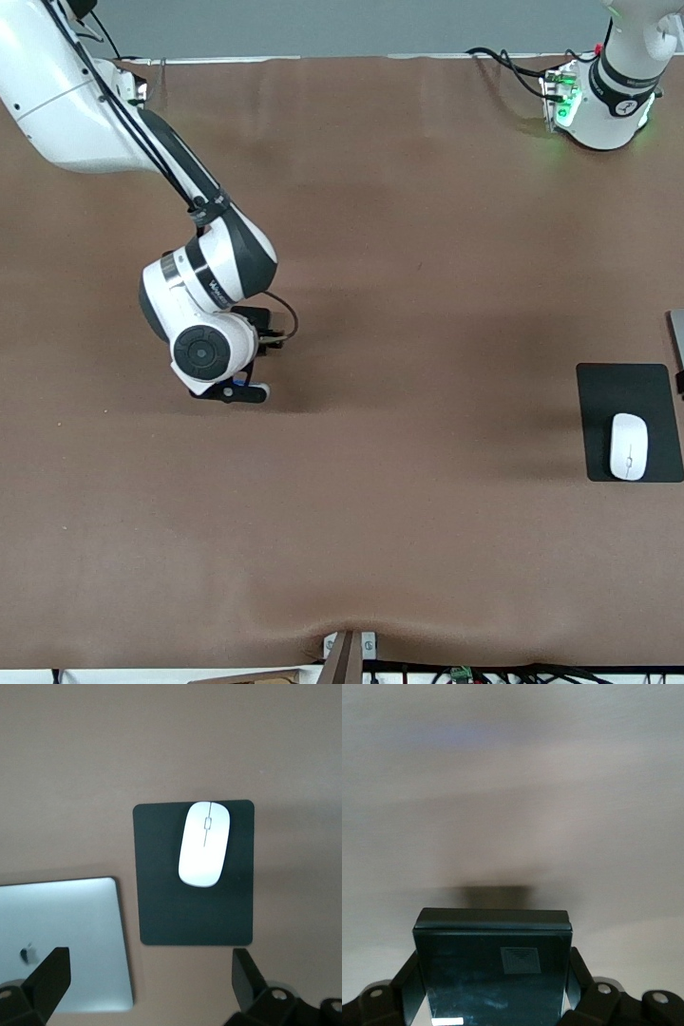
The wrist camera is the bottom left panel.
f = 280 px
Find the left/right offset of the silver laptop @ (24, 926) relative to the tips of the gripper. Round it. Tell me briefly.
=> The side-to-side move that centers the gripper on the silver laptop @ (24, 926) is 0.21 meters left.
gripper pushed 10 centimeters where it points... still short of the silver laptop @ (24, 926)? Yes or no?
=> Yes.
